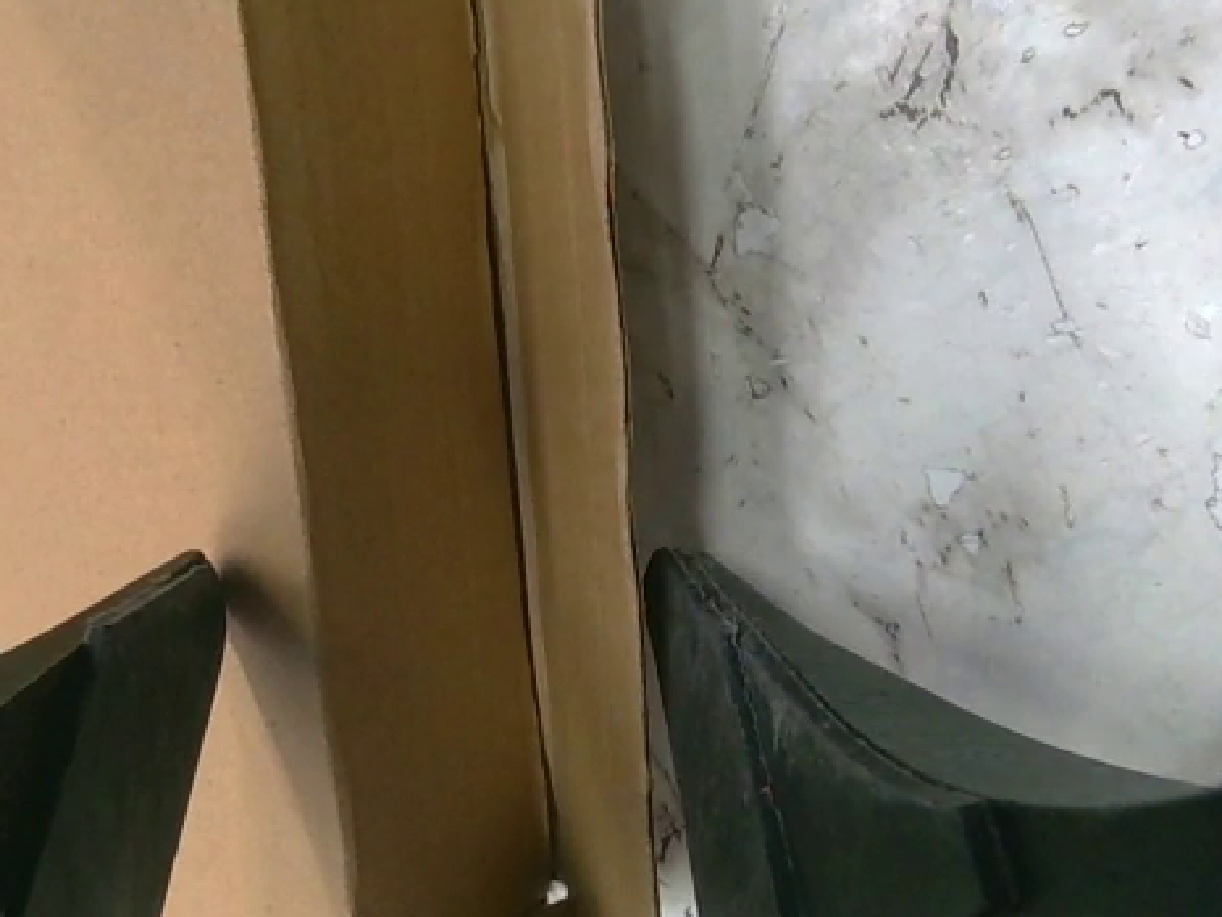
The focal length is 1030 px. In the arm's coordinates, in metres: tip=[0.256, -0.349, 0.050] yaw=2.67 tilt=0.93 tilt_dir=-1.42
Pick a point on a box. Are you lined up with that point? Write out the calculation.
Box: at (253, 80)
Where the gripper would land if it went straight down: (530, 543)
Error right in the picture ~ -0.013 m
Error up in the picture ~ 0.067 m
Picture right, in the arm's axes = (cos(yaw), sin(yaw)) = (cos(2.67), sin(2.67)) = (-0.891, 0.454)
Picture up, in the arm's axes = (-sin(yaw), cos(yaw)) = (-0.454, -0.891)
Move = error right * picture right + error up * picture up = -0.013 * (-0.891, 0.454) + 0.067 * (-0.454, -0.891) = (-0.019, -0.066) m
Target = tip + move = (0.256, -0.349) + (-0.019, -0.066) = (0.237, -0.415) m
Length of the move = sqrt((-0.019)**2 + (-0.066)**2) = 0.069 m
Lined up (within 0.02 m)? 0.069 >= 0.02, so no
